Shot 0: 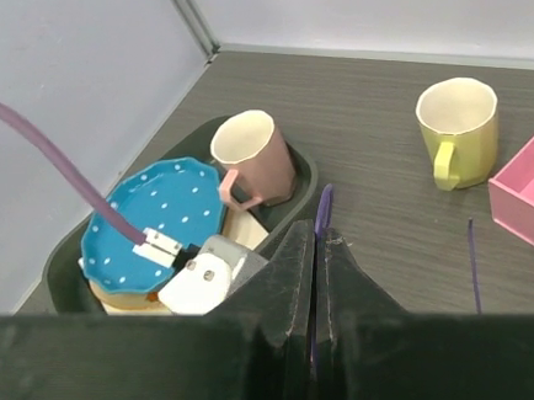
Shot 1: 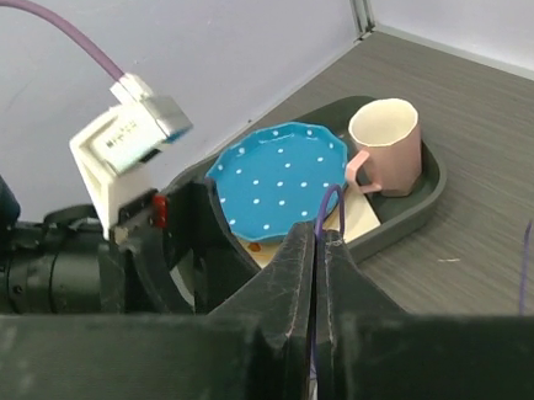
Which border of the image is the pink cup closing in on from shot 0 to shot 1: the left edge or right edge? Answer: right edge
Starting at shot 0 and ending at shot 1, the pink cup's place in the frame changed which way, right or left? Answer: right
